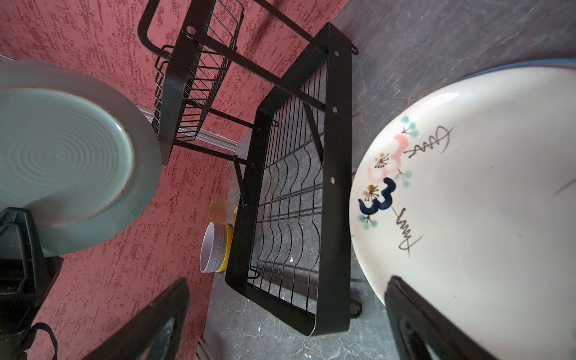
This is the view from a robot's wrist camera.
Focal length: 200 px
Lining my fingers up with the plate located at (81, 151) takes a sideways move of 22.0 centimetres left.
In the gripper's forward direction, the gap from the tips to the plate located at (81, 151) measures 14.9 centimetres.
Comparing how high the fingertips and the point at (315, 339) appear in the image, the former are higher.
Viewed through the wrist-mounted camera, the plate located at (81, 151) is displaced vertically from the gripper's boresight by 0.9 centimetres up.
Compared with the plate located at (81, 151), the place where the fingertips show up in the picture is lower.
